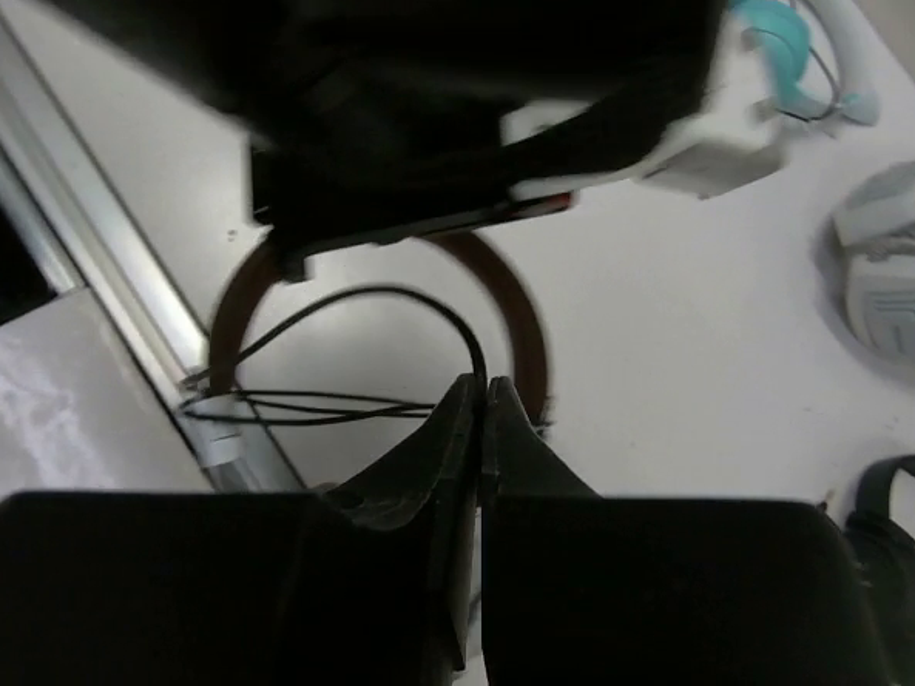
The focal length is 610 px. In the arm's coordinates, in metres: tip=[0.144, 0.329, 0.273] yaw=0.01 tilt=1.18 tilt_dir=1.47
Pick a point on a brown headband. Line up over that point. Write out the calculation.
Brown headband: at (258, 273)
Where the gripper would land: (396, 454)
Offset right in the image ≈ -0.070 m
Offset up in the image ≈ 0.059 m
Image right, in the arm's axes = (cos(yaw), sin(yaw)) = (cos(0.01), sin(0.01)) = (1.000, 0.010)
Image up, in the arm's axes = (-sin(yaw), cos(yaw)) = (-0.010, 1.000)
Move = offset right × image right + offset up × image up = -0.070 × (1.000, 0.010) + 0.059 × (-0.010, 1.000) = (-0.071, 0.058) m
Goal = tip + move = (0.144, 0.329) + (-0.071, 0.058) = (0.073, 0.387) m
Distance to move = √((-0.071)² + 0.058²) = 0.092 m
Lined up to begin with (within 0.02 m)? 0.092 ≥ 0.02, so no
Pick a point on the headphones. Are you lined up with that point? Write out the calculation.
Headphones: at (911, 227)
Where the gripper would land: (396, 454)
Offset right in the image ≈ 0.366 m
Offset up in the image ≈ 0.169 m
Image right, in the arm's axes = (cos(yaw), sin(yaw)) = (cos(0.01), sin(0.01)) = (1.000, 0.010)
Image up, in the arm's axes = (-sin(yaw), cos(yaw)) = (-0.010, 1.000)
Move = offset right × image right + offset up × image up = 0.366 × (1.000, 0.010) + 0.169 × (-0.010, 1.000) = (0.364, 0.173) m
Goal = tip + move = (0.144, 0.329) + (0.364, 0.173) = (0.508, 0.502) m
Distance to move = √(0.364² + 0.173²) = 0.403 m
Lined up (within 0.02 m)? 0.403 ≥ 0.02, so no
